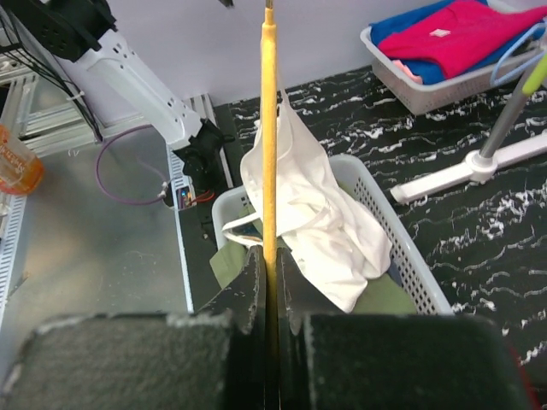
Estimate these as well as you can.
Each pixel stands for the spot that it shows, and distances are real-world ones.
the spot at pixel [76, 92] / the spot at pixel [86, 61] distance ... 37.2cm.
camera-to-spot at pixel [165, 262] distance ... 61.9cm.
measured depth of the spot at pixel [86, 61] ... 46.0cm.
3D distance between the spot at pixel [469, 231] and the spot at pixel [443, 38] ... 42.6cm.
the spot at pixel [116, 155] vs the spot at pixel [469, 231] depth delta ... 22.2cm.
